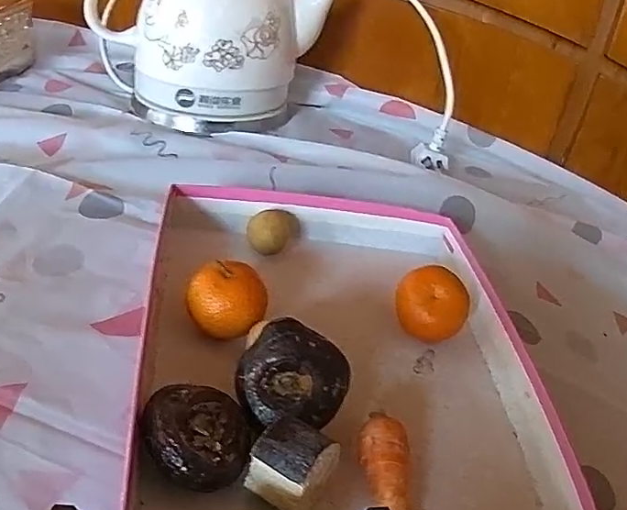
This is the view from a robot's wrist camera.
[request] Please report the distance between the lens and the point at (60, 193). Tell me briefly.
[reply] 36.3 centimeters or so.
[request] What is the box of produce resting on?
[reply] A table with a patterned tablecloth
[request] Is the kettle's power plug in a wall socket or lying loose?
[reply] Lying loose
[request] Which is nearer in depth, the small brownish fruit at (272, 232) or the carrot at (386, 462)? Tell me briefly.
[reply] The carrot, by the look of it.
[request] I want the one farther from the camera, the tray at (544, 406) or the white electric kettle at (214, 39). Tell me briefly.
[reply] The white electric kettle, I'd say.
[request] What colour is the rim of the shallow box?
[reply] Pink
